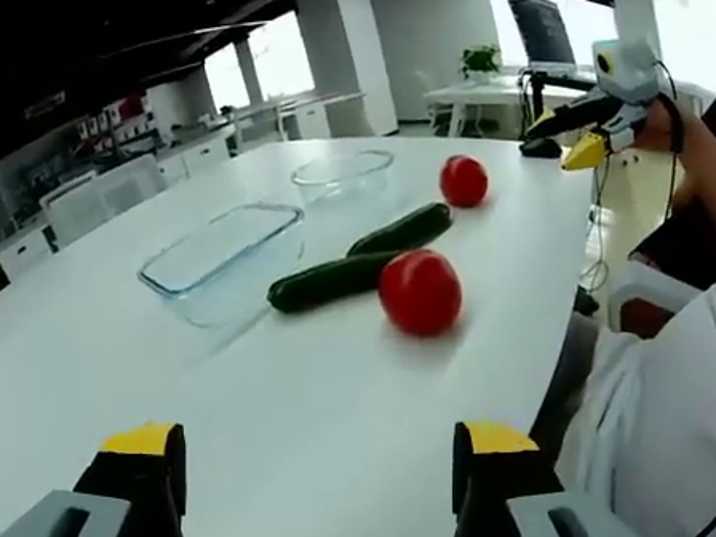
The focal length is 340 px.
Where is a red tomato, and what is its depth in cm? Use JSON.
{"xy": [419, 286], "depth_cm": 24.0}
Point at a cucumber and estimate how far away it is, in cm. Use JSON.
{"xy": [419, 227], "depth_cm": 38.1}
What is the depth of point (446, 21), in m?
3.535
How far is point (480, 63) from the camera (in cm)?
215.1
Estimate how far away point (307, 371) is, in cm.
25.8
